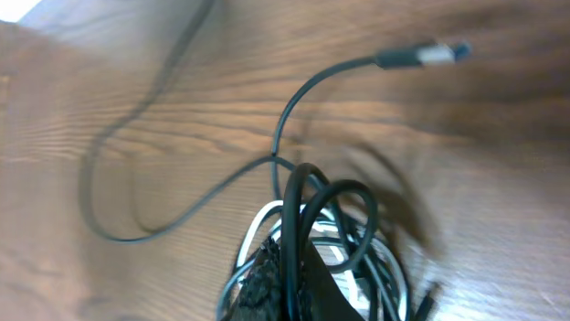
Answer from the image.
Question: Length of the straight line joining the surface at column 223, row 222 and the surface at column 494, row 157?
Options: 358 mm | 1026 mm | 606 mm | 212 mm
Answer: 212 mm

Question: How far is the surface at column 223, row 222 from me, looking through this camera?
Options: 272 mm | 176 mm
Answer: 272 mm

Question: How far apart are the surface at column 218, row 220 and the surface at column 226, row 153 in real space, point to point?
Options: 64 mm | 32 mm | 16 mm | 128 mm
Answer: 64 mm

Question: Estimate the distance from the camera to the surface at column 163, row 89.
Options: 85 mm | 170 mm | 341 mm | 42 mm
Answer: 341 mm

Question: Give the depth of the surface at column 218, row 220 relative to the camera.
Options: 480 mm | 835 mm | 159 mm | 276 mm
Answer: 276 mm

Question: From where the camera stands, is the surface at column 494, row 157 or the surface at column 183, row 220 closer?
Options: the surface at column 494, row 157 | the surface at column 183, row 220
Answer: the surface at column 494, row 157

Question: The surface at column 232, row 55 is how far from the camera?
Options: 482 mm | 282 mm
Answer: 282 mm

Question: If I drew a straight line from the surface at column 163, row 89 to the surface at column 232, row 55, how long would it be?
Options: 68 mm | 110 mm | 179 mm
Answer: 110 mm

